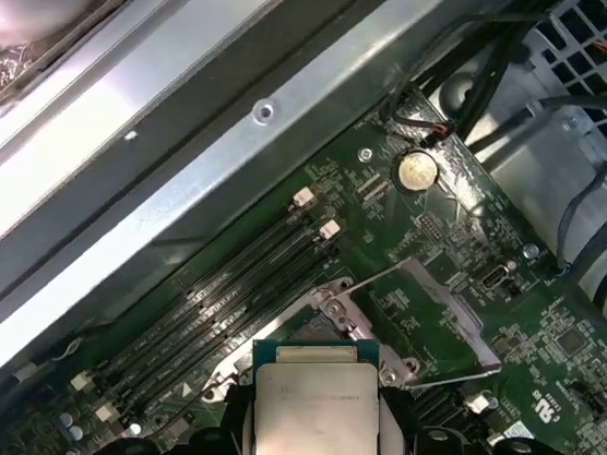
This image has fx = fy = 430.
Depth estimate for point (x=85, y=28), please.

Point (x=85, y=28) sits about 9.9 in away.

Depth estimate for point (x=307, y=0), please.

Point (x=307, y=0) sits about 3.2 in away.

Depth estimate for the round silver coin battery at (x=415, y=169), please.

The round silver coin battery at (x=415, y=169) sits about 8.9 in away.

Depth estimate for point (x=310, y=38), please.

Point (x=310, y=38) sits about 3.2 in away.

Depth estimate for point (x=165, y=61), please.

Point (x=165, y=61) sits about 10.1 in away.

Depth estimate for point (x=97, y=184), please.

Point (x=97, y=184) sits about 3.2 in away.

